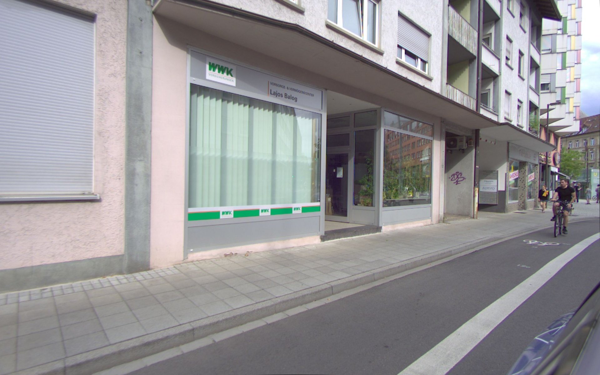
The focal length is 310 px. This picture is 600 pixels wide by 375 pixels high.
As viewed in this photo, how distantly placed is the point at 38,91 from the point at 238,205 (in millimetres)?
3168

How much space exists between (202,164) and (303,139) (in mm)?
2471

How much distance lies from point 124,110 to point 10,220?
1.86 m

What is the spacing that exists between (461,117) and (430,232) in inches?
209

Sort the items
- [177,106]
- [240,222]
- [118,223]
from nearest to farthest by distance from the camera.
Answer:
[118,223] → [177,106] → [240,222]

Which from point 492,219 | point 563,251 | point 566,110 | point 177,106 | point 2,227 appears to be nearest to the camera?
point 2,227

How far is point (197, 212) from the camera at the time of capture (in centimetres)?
514

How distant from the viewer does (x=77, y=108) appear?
4.14m

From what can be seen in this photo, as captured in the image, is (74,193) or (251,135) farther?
(251,135)

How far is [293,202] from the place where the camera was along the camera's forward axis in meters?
6.53

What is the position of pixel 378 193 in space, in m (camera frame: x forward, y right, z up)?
(8.71, 2.33, -0.25)

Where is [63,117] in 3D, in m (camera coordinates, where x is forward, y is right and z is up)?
(4.02, -3.01, 0.83)

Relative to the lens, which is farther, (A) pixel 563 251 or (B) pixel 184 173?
(A) pixel 563 251

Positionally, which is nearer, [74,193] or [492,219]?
[74,193]

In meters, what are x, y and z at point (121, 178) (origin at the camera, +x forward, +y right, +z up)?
(4.40, -2.47, 0.07)

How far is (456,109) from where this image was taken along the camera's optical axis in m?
10.7

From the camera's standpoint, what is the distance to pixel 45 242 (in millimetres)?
3854

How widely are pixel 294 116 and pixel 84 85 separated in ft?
12.4

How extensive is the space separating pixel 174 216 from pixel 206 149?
1.22 metres

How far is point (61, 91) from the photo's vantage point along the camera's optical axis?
13.1 ft

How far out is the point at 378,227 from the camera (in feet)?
28.1

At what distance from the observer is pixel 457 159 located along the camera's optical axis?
45.7 ft

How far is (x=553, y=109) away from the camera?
2541 centimetres
